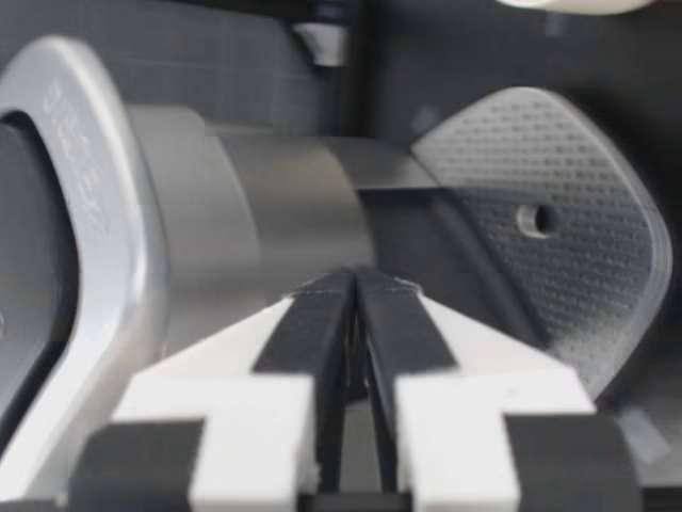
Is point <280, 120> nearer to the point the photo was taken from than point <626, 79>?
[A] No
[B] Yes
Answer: A
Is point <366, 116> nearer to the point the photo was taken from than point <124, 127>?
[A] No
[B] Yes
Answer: A
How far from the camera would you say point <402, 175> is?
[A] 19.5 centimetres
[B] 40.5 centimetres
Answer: B
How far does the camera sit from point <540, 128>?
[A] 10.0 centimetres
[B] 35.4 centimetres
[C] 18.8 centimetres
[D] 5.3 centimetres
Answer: B
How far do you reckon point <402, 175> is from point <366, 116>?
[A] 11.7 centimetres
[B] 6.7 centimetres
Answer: A
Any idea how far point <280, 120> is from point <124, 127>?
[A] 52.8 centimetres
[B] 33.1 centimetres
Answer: B
